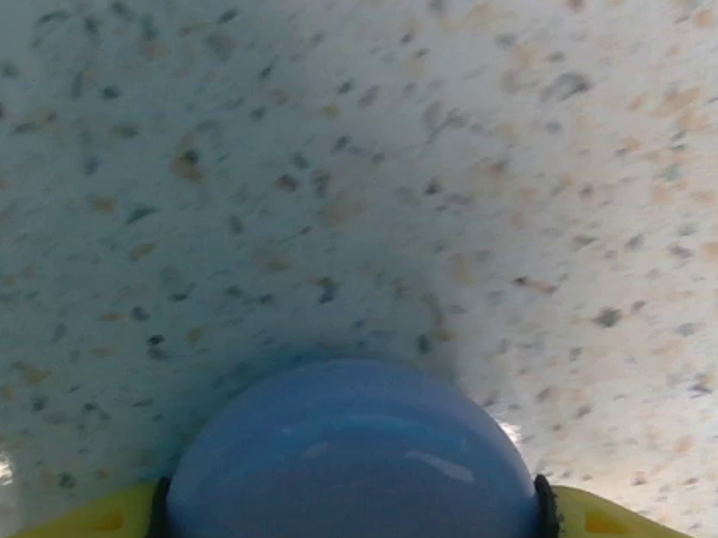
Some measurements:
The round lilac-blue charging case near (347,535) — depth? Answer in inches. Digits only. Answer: 3.0
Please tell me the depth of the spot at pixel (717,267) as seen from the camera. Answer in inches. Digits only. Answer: 4.3
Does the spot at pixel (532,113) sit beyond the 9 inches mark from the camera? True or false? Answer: false
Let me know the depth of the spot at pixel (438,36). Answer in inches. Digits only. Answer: 3.5
